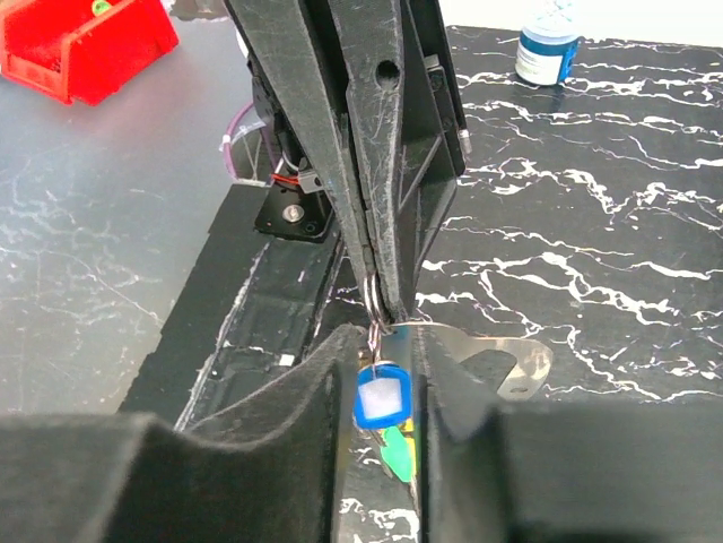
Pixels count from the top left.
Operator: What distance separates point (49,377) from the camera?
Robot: 41.2 cm.
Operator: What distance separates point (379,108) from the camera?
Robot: 16.0 cm.
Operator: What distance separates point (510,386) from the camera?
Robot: 35.8 cm.
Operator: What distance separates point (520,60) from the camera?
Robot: 54.2 cm.
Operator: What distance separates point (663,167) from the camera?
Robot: 45.9 cm.
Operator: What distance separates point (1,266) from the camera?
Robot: 48.5 cm.
